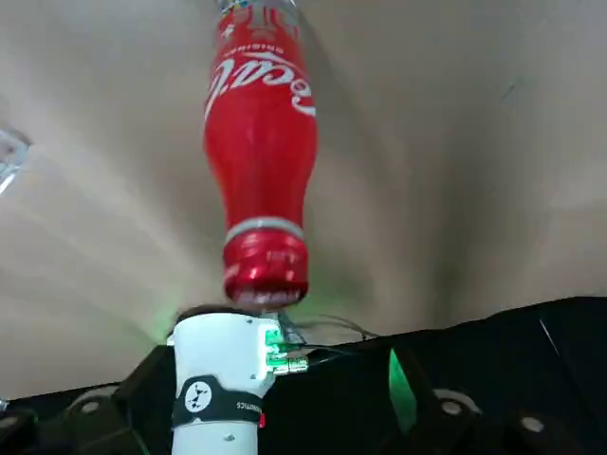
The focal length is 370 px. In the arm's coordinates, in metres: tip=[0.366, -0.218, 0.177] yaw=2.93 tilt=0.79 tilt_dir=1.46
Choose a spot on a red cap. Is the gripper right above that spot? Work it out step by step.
Red cap: pixel (264, 260)
Going straight down, the gripper lands at: (270, 101)
Error right in the picture ≈ -0.003 m
Error up in the picture ≈ 0.060 m (as if seen from straight overhead; perspective puts the point's pixel below the landing spot)
Picture right, in the arm's axes = (cos(yaw), sin(yaw)) = (cos(2.93), sin(2.93)) = (-0.978, 0.210)
Picture up, in the arm's axes = (-sin(yaw), cos(yaw)) = (-0.210, -0.978)
Move = error right × picture right + error up × picture up = -0.003 × (-0.978, 0.210) + 0.060 × (-0.210, -0.978) = (-0.010, -0.059) m
Target = tip + move = (0.366, -0.218) + (-0.010, -0.059) = (0.356, -0.277) m
Length of the move = √((-0.010)² + (-0.059)²) = 0.060 m
Lined up (within 0.02 m)? 0.060 ≥ 0.02, so no
